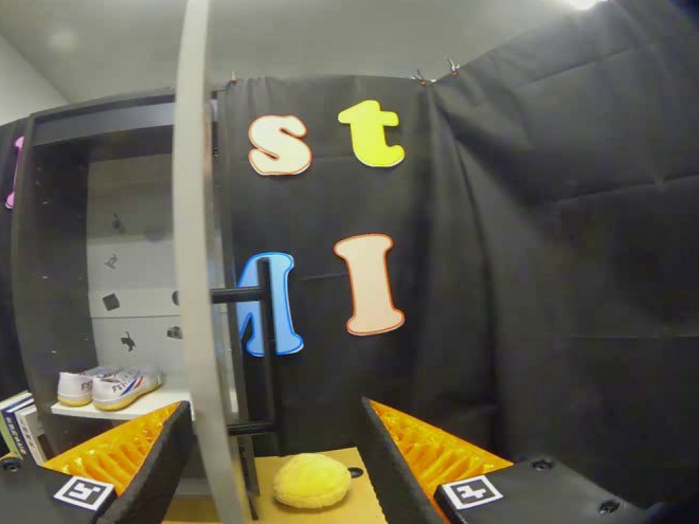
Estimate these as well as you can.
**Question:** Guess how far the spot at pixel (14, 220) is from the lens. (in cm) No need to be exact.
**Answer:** 36 centimeters

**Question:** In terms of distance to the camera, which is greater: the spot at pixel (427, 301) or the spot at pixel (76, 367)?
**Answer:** the spot at pixel (427, 301)

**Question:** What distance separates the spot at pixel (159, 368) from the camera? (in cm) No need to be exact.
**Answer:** 67 centimeters

